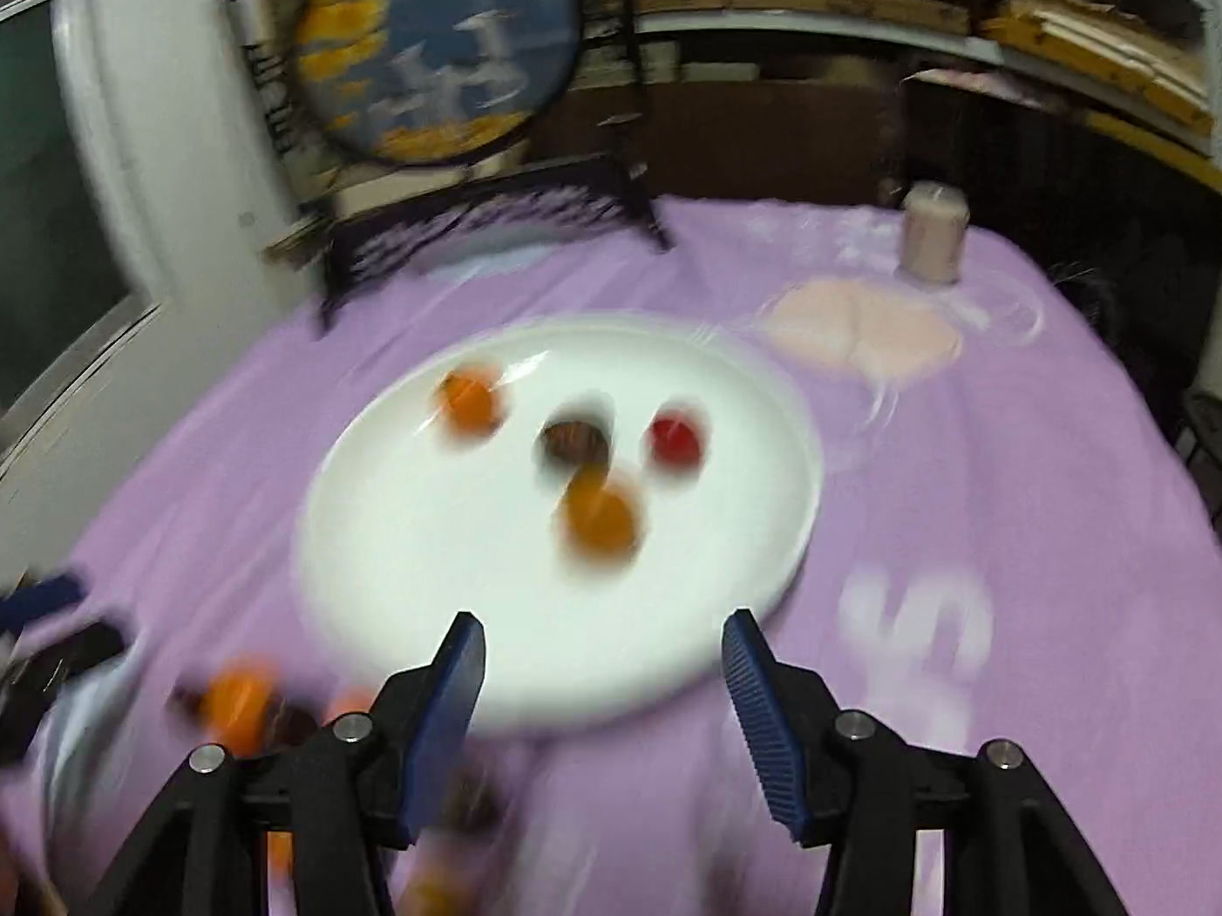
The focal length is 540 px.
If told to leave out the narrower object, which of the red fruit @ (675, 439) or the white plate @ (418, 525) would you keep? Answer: the white plate
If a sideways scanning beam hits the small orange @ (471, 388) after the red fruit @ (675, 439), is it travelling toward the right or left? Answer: left
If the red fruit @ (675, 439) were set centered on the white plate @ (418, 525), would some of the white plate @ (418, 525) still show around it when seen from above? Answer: yes
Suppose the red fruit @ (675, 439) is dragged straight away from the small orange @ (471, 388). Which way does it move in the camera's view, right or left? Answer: right
